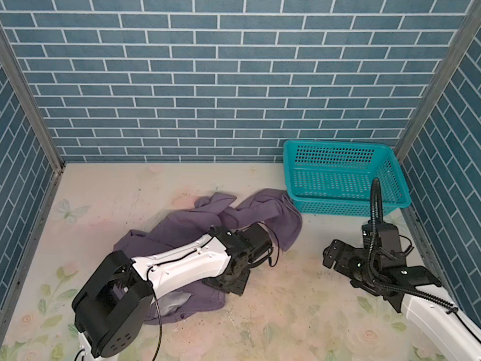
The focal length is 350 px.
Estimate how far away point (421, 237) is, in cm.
110.4
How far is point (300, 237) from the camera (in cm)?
104.1
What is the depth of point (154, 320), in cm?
86.4
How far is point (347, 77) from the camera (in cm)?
101.7
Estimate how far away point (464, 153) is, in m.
0.929
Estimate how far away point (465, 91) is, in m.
0.941
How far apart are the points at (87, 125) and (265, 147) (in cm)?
59.4
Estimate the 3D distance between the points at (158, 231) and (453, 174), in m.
0.837
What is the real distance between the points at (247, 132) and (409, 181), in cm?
57.3
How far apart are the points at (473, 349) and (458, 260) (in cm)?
58.9
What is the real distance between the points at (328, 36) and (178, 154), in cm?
59.9
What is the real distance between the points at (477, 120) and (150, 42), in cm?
85.9
